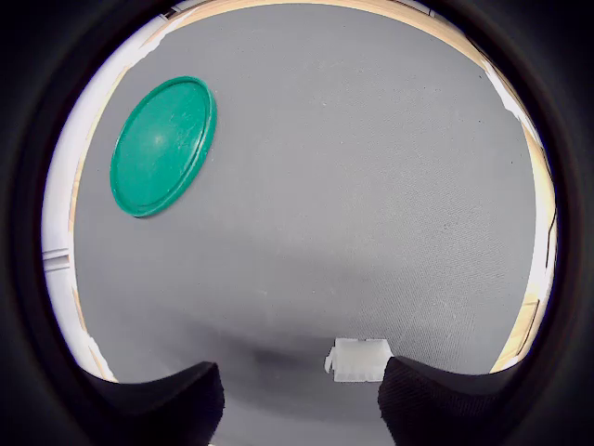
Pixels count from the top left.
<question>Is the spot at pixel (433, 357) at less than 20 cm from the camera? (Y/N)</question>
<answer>Y</answer>
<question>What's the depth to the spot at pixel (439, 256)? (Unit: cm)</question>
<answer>approximately 10.1 cm</answer>
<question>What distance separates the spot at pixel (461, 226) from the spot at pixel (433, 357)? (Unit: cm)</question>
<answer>approximately 6.9 cm</answer>
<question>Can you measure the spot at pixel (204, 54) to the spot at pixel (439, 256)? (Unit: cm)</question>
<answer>approximately 18.0 cm</answer>
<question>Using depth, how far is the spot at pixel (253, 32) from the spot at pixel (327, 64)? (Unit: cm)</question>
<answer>approximately 6.2 cm</answer>
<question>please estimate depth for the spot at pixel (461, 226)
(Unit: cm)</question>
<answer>approximately 9.9 cm</answer>
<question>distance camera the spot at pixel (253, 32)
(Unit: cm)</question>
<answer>approximately 11.0 cm</answer>
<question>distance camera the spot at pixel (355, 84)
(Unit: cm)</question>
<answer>approximately 10.4 cm</answer>
